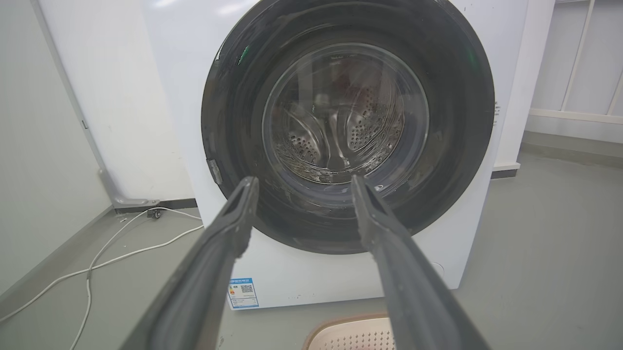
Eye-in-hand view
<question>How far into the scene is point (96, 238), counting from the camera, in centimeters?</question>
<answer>100.1 centimeters</answer>
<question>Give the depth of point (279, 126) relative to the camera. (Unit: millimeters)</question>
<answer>454 millimeters</answer>
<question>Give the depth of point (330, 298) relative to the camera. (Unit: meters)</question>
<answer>0.614 meters</answer>
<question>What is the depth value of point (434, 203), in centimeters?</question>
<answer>45.5 centimeters</answer>
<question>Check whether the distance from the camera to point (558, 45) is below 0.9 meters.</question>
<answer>no</answer>
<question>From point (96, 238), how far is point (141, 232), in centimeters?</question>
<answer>19.2 centimeters</answer>
